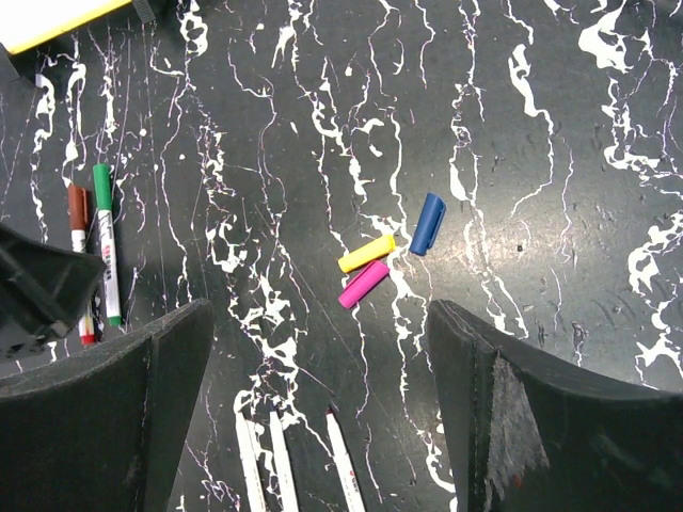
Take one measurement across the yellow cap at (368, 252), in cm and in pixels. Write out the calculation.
Physical span ≈ 4.2 cm
Opposite edges: (340, 267), (393, 240)
Span in the image = √((393 - 340)² + (267 - 240)²) = 59 px
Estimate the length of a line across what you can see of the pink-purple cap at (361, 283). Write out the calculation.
Physical span ≈ 4.1 cm
Opposite edges: (341, 303), (383, 264)
Span in the image = √((383 - 341)² + (303 - 264)²) = 57 px
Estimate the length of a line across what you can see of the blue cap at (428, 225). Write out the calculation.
Physical span ≈ 4.1 cm
Opposite edges: (419, 254), (438, 196)
Span in the image = √((438 - 419)² + (254 - 196)²) = 61 px
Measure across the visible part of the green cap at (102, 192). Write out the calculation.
Physical span ≈ 4.1 cm
Opposite edges: (100, 163), (104, 209)
Span in the image = √((104 - 100)² + (209 - 163)²) = 46 px
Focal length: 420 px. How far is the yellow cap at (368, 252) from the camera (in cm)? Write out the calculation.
Depth = focal length · physical span / span in the image = 420 · 4.2 / 59 = 29.9 cm
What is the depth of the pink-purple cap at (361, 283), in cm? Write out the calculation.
Depth = focal length · physical span / span in the image = 420 · 4.1 / 57 = 30.2 cm
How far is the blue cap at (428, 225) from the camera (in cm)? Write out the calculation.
Depth = focal length · physical span / span in the image = 420 · 4.1 / 61 = 28.2 cm
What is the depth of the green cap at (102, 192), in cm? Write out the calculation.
Depth = focal length · physical span / span in the image = 420 · 4.1 / 46 = 37.4 cm
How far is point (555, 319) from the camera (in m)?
0.268
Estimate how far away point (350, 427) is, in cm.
29.7
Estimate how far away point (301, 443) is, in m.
0.306
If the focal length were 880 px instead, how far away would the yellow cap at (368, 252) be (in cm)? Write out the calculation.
Depth = focal length · physical span / span in the image = 880 · 4.2 / 59 = 62.6 cm
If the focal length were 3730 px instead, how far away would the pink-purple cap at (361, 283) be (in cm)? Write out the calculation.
Depth = focal length · physical span / span in the image = 3730 · 4.1 / 57 = 268.3 cm
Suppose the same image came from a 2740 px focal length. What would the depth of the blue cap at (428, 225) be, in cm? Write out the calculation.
Depth = focal length · physical span / span in the image = 2740 · 4.1 / 61 = 184.2 cm
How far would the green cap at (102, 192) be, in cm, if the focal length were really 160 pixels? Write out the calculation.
Depth = focal length · physical span / span in the image = 160 · 4.1 / 46 = 14.3 cm
